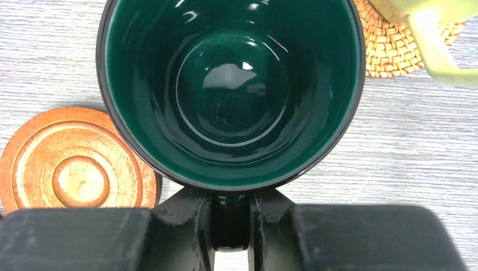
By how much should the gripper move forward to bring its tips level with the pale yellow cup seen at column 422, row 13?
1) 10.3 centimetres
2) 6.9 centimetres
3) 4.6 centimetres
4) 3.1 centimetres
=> 3
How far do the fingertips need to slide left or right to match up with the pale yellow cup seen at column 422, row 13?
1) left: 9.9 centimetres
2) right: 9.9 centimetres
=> 2
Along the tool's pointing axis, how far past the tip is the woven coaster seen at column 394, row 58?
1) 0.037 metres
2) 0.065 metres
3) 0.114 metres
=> 2
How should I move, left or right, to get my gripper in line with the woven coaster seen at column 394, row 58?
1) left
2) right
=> 2
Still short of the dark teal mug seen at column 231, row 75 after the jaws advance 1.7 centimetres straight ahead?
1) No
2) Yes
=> 2
